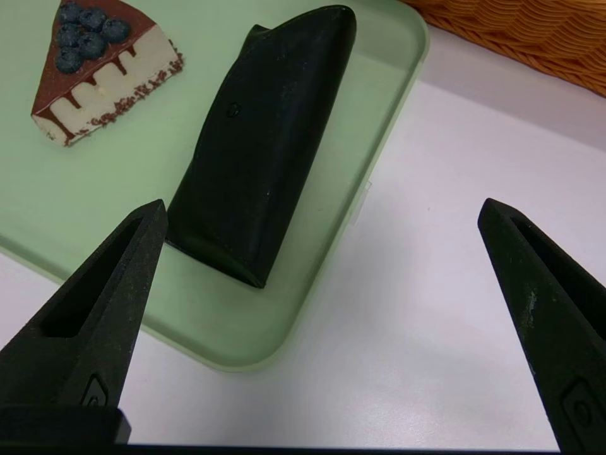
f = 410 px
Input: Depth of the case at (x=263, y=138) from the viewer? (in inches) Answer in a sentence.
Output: From where the picture was taken, the case at (x=263, y=138) is about 8.8 inches away.
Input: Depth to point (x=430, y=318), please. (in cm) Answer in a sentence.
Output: Point (x=430, y=318) appears at a camera distance of 23.6 centimetres.
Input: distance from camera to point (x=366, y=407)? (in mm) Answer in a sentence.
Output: From the lens, point (x=366, y=407) is about 222 millimetres away.
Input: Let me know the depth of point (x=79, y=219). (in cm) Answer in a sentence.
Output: Along the camera's viewing axis, point (x=79, y=219) is 25.0 centimetres out.
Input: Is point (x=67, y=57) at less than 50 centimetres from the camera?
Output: Yes
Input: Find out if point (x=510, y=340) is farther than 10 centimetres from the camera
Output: Yes
